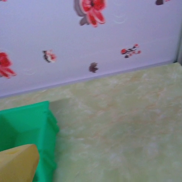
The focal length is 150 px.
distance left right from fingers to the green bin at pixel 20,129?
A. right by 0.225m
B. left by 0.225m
B
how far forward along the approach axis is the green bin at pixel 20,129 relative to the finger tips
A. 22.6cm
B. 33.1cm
A
